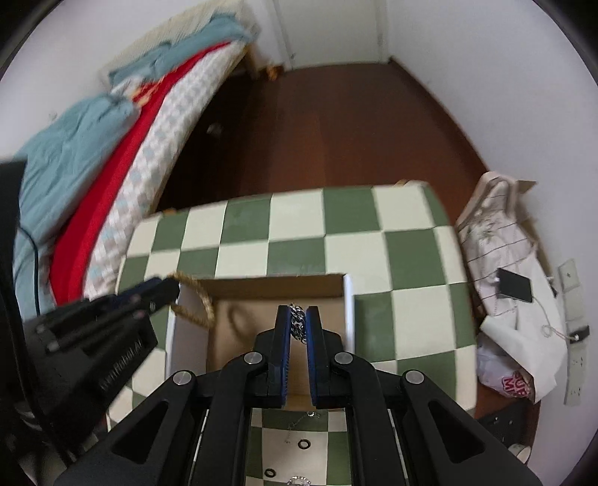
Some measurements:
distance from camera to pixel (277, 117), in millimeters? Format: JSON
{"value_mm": 1215}
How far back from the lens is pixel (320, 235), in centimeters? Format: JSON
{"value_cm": 30.4}
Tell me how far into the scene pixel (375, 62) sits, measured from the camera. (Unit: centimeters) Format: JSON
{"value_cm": 145.9}
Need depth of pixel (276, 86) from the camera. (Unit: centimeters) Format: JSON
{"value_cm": 145.5}
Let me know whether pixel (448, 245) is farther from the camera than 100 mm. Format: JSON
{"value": true}
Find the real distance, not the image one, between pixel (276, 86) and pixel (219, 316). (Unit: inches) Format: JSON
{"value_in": 71.9}
